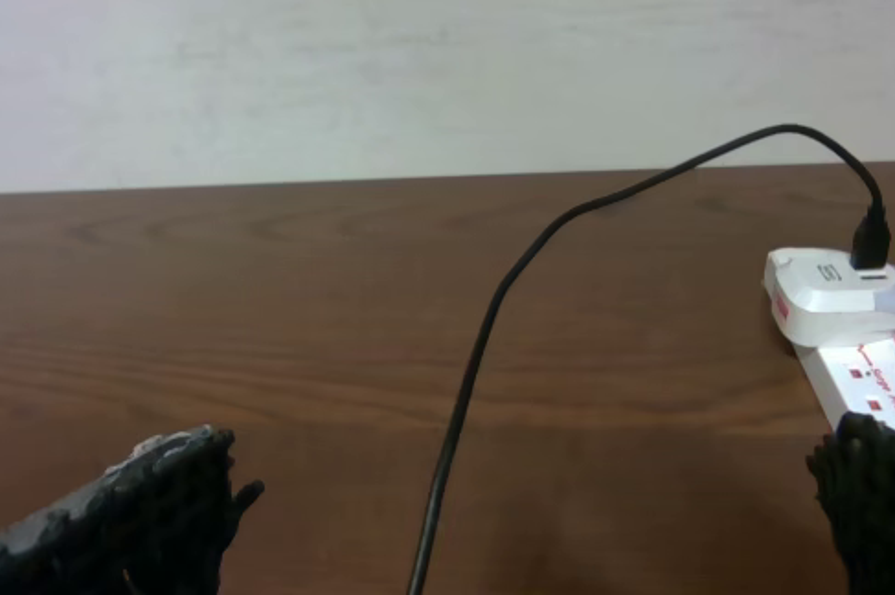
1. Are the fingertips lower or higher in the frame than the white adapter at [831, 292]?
The fingertips are lower in the frame.
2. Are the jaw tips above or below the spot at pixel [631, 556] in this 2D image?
In the 2D image, the jaw tips are above the spot at pixel [631, 556].
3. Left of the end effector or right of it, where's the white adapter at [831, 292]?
I'm going with right.
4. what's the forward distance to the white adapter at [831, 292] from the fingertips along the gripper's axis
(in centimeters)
21 centimeters more.
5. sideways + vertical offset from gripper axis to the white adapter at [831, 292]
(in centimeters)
Move 17 centimeters to the right and 7 centimeters down.
